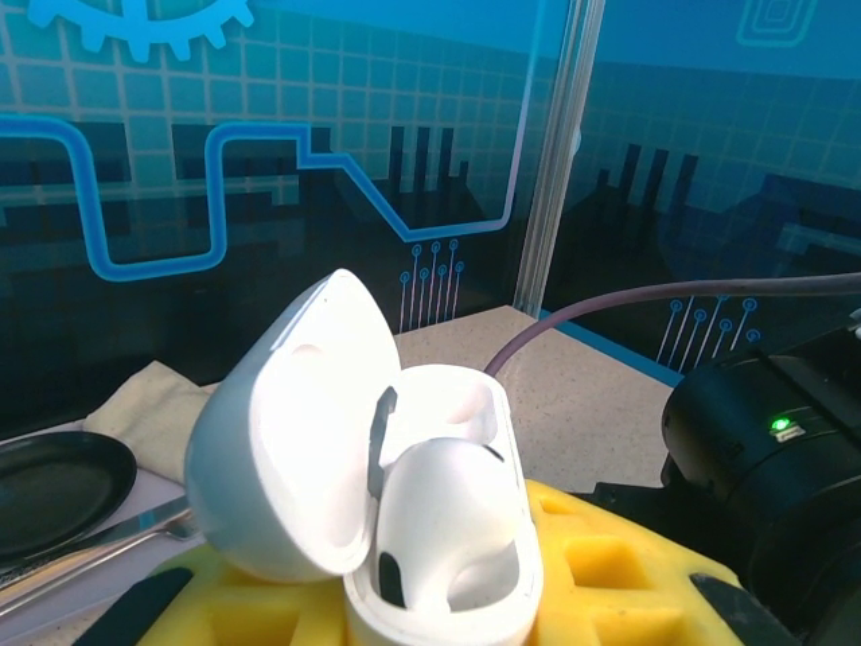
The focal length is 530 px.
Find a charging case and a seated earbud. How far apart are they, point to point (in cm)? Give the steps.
Charging case: at (327, 384), depth ≈ 6.8 cm
Seated earbud: at (450, 501), depth ≈ 5.3 cm
Difference across the image ≈ 1.8 cm
Depth difference = 6.8 − 5.3 = 1.5 cm
Straight-line distance = √(difference across the image² + depth difference²) = √(1.8² + 1.5²) = 2.3 cm
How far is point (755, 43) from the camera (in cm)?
63.1
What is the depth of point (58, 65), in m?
0.427
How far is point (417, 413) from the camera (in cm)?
8.9
